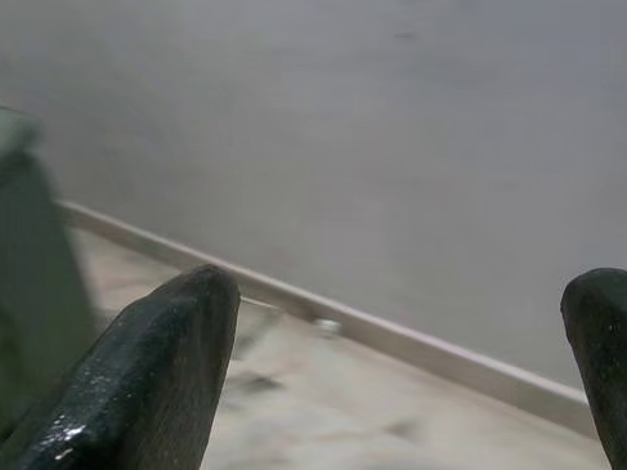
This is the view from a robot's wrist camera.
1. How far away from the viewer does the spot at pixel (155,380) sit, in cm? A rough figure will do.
6 cm
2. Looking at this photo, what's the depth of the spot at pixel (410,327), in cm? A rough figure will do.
103 cm
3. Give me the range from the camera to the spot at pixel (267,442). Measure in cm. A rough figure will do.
94 cm
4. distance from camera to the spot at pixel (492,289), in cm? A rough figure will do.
86 cm
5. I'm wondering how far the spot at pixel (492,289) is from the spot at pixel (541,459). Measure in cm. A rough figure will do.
31 cm
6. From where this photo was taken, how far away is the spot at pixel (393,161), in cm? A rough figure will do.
88 cm
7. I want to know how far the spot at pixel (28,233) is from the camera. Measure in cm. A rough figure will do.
94 cm
